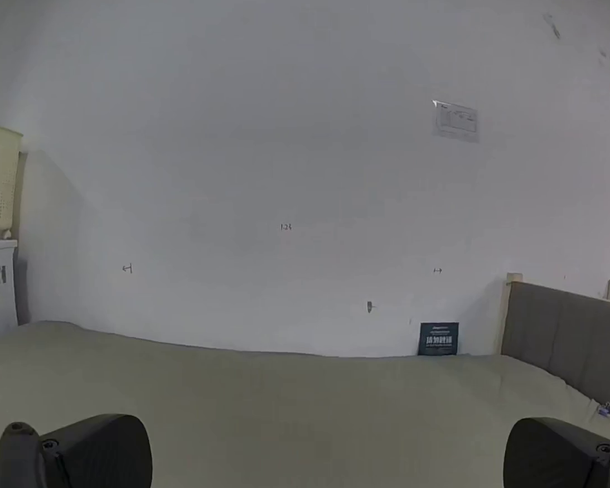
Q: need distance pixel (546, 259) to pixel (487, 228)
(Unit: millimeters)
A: I'd say 376 millimeters.
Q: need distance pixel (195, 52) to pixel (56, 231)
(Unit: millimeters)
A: I'd say 996 millimeters.
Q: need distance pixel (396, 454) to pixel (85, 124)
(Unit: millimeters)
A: I'd say 1656 millimeters.
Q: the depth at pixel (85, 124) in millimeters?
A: Roughly 1169 millimeters.
